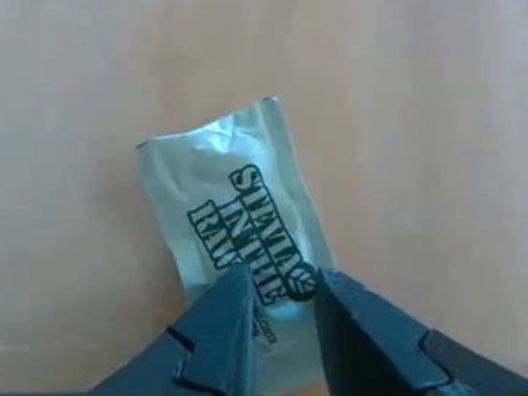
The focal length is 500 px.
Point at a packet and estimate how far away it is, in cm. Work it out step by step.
Location: (235, 209)
Opposite edges: (205, 126), (296, 388)
Size in pixels = √((296 - 205)² + (388 - 126)²) = 277 px
Actual size ≈ 5.6 cm
Depth = focal length · actual size / size in pixels = 500 · 5.6 / 277 = 10.1 cm
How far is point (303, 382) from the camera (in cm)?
10.0
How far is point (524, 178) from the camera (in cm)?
11.3
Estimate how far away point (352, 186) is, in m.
0.109
